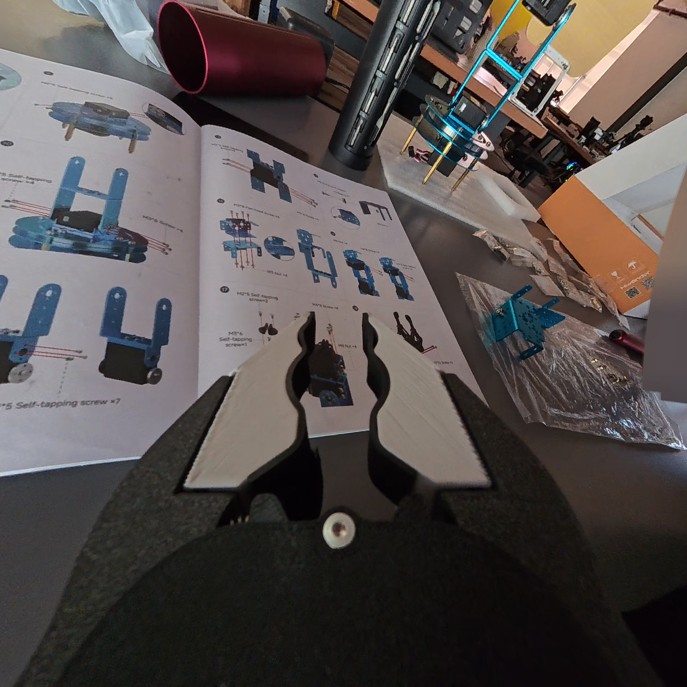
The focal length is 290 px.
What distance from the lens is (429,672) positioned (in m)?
0.037

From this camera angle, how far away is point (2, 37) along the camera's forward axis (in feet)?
0.708

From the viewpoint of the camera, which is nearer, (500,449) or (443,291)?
(500,449)

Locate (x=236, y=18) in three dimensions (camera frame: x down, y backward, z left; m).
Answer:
(-0.315, -0.279, 0.103)

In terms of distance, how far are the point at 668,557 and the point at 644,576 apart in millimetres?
47

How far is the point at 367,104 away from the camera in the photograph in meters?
0.308

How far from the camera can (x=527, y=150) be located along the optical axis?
10.337 ft

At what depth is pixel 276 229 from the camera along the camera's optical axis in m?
0.229

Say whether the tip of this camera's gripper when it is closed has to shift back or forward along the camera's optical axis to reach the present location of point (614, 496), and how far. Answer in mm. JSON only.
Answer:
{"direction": "forward", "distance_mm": 90}

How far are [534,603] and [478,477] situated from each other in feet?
0.076

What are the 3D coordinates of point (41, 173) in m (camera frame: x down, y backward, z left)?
(-0.094, -0.160, 0.167)

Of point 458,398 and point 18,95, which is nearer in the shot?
point 458,398

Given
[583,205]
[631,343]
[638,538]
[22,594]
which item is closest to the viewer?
[22,594]

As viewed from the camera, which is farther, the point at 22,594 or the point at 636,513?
the point at 636,513

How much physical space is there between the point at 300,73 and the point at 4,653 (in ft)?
1.653

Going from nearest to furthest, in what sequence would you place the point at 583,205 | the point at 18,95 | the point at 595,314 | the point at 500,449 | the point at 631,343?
1. the point at 500,449
2. the point at 18,95
3. the point at 631,343
4. the point at 595,314
5. the point at 583,205

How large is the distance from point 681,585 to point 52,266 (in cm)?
46.2

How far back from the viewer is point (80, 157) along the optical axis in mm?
174

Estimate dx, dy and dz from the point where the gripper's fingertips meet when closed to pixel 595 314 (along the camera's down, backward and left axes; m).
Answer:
(-0.032, -0.302, -0.398)

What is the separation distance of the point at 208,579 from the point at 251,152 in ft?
1.030

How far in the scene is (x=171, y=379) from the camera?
13.8 centimetres

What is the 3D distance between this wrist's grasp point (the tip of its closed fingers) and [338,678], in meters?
0.129

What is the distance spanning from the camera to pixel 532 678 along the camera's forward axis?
3.7cm

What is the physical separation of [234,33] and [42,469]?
0.379 meters

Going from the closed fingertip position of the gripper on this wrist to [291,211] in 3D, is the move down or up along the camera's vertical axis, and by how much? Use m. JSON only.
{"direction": "up", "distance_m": 0.100}

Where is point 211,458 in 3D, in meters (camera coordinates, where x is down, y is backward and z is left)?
(0.027, -0.068, 0.031)

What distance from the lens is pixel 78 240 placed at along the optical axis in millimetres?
148
